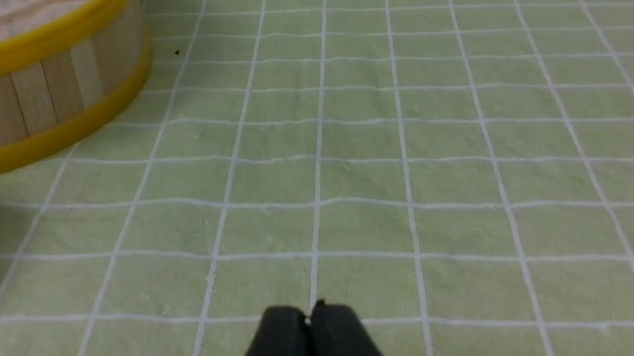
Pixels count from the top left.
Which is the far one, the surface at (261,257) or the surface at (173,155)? The surface at (173,155)
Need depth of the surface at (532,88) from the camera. Roughly 47.8 cm
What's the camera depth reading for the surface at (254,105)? Roughly 47.2 cm
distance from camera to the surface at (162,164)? Roughly 42.3 cm
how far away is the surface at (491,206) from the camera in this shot Roughly 38.6 cm
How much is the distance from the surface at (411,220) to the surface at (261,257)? Roughly 7.7 cm
